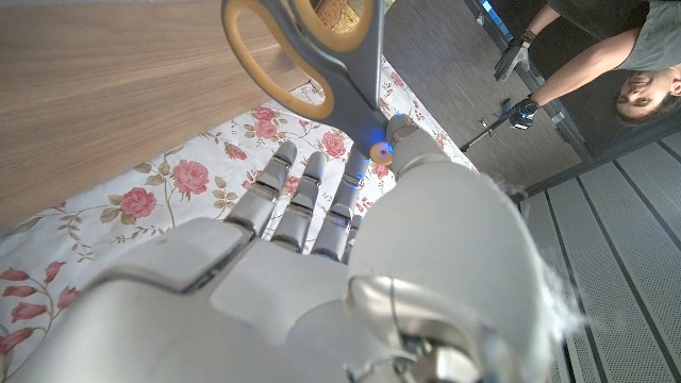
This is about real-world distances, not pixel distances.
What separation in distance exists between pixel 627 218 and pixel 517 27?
119.5 cm

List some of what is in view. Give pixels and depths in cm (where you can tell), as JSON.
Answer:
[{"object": "scissors", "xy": [318, 53], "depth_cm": 11.1}, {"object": "person", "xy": [596, 53]}]

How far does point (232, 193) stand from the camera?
0.481 meters

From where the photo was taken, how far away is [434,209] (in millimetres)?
62

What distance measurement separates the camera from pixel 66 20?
19.5 centimetres

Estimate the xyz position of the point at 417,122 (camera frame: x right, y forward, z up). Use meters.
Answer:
(0.319, 1.041, 0.312)

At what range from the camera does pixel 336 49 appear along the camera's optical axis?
11.0 centimetres

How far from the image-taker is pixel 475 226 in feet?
0.189

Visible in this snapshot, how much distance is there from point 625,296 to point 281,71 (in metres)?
1.671

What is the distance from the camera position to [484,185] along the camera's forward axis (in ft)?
0.214

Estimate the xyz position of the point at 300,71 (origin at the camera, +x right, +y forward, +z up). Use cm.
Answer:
(-12.3, 65.6, 32.7)

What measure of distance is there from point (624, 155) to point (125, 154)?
2.485 m

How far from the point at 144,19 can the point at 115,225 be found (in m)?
0.279

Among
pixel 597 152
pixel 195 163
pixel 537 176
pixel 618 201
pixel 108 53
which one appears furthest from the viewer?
pixel 537 176

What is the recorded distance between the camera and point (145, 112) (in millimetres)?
328

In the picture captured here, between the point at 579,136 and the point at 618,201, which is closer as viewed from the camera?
the point at 618,201

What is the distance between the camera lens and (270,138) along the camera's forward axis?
0.585 m

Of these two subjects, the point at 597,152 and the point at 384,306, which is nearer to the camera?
the point at 384,306
